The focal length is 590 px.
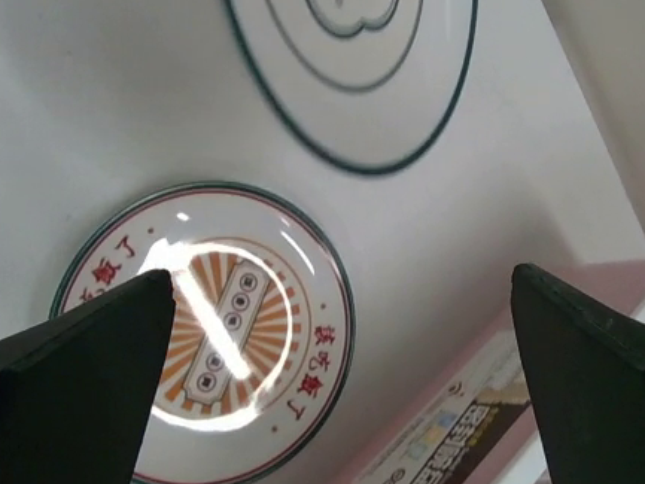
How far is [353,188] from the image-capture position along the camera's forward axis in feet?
1.340

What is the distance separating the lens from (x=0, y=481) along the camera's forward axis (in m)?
0.084

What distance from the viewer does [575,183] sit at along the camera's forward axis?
0.508m

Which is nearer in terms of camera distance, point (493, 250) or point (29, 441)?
point (29, 441)

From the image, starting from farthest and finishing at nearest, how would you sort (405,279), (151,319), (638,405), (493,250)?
(493,250) > (405,279) > (151,319) > (638,405)

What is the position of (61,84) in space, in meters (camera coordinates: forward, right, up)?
(0.327, -0.143, 0.087)

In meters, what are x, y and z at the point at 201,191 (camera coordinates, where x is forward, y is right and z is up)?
(0.351, -0.071, 0.030)

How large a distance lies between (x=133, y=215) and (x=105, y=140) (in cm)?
4.5

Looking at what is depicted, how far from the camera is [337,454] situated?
1.303 feet

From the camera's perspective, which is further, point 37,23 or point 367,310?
point 367,310

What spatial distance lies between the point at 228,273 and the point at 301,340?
0.065m

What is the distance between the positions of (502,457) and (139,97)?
0.916 feet

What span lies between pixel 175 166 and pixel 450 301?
22.4 centimetres

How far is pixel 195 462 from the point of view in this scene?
0.352 metres

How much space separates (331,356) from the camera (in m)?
0.387

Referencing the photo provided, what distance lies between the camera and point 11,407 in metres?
0.086

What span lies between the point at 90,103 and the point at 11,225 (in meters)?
0.078

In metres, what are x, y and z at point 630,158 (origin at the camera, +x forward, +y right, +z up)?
(0.529, 0.289, 0.078)

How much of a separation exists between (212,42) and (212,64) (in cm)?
1.4

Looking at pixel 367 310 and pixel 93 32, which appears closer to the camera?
pixel 93 32

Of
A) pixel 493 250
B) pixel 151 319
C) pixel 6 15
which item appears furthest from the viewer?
pixel 493 250

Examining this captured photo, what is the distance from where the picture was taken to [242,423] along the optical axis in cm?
36.7

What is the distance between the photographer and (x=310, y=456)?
1.277 feet
